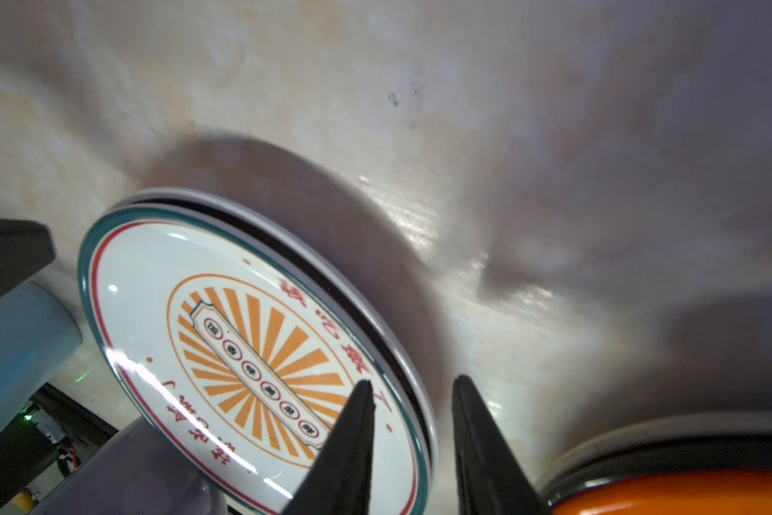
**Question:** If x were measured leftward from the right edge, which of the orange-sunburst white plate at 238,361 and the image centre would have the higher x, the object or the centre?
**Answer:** The object.

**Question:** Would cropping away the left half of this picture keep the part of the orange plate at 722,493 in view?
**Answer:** Yes.

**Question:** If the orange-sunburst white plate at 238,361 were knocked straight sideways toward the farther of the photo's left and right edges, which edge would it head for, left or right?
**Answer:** Right.

